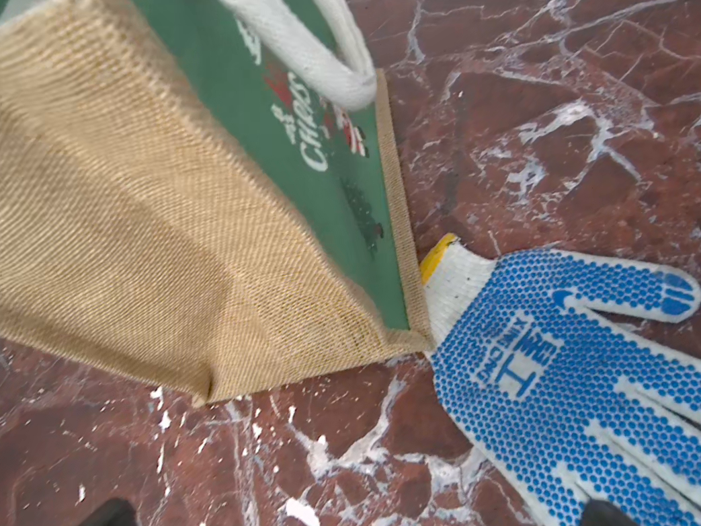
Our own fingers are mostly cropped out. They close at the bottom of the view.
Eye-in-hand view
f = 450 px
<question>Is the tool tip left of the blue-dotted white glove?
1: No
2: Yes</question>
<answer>2</answer>
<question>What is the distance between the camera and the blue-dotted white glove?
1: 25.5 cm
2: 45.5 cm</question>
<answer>1</answer>
